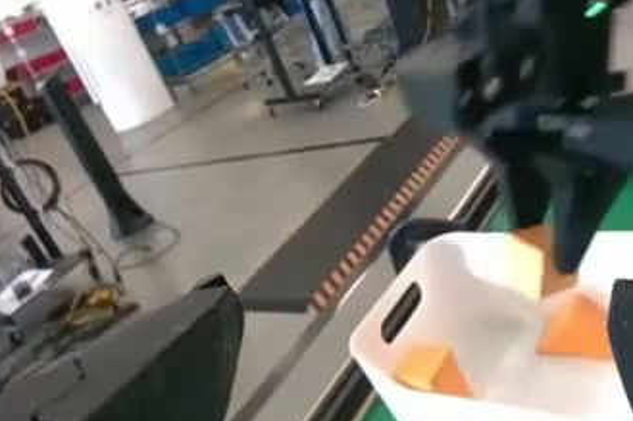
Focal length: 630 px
Distance of the orange block located at column 428, row 371 from the gripper fingertips? Use a full sentence. -> The Euclidean distance from the gripper fingertips to the orange block located at column 428, row 371 is 11.4in.
